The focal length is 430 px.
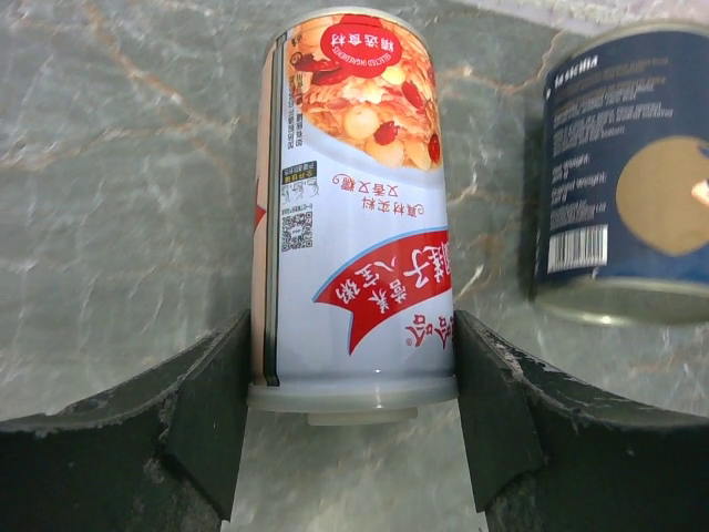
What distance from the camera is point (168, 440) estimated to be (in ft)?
0.247

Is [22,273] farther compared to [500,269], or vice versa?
[500,269]

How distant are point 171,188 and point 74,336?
0.064 meters

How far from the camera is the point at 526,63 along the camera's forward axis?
0.236 m

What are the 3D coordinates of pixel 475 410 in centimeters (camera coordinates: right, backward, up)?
(3.0, -11.4, -3.9)

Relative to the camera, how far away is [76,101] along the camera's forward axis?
6.58 inches

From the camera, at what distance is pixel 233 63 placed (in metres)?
0.188

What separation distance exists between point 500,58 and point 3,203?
235 mm

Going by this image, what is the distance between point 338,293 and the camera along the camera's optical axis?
4.48 inches

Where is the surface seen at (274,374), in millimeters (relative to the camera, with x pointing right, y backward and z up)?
(-23, -114, -29)

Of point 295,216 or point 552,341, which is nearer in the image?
point 295,216

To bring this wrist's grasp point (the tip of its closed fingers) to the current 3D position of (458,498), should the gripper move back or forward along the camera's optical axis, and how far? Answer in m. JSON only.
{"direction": "forward", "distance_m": 0.026}

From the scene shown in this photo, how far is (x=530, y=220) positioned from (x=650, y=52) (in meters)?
0.082

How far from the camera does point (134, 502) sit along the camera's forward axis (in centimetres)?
6.6

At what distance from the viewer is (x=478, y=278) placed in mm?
199

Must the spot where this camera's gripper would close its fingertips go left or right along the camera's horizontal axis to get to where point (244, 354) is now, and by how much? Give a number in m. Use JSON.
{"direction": "left", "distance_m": 0.031}

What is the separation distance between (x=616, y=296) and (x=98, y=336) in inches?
7.51

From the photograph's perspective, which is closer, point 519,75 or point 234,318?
point 234,318

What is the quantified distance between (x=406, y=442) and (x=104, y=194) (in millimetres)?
152

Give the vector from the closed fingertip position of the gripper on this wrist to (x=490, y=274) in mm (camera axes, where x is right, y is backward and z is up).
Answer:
(62, -52, 15)

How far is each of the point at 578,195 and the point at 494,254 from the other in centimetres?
4.9

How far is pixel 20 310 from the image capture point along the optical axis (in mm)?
147

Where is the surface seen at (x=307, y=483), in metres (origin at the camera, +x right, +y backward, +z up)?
(-0.020, -0.161, -0.082)

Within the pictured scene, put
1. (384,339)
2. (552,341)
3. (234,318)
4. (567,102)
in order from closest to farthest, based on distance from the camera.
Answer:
(384,339) < (234,318) < (567,102) < (552,341)

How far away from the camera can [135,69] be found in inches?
6.93

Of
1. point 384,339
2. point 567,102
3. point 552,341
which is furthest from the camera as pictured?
point 552,341

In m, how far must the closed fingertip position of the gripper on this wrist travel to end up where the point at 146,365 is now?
0.077
